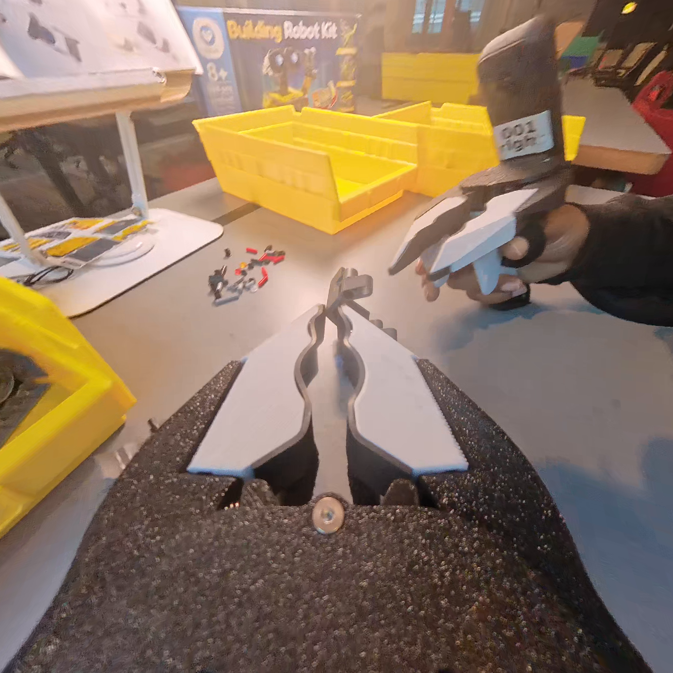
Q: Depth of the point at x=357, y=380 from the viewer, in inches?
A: The point at x=357, y=380 sits about 4.1 inches away.
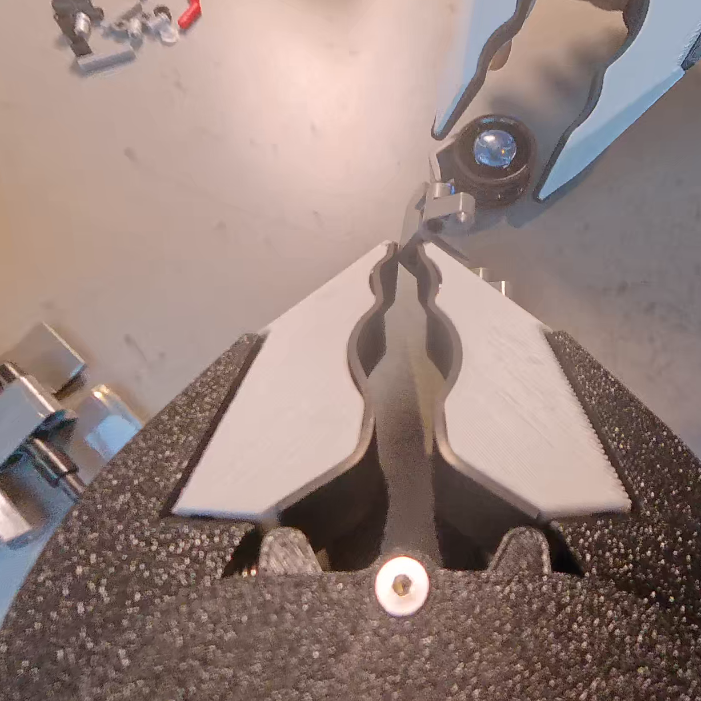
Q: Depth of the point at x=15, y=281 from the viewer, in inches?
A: The point at x=15, y=281 sits about 7.2 inches away.
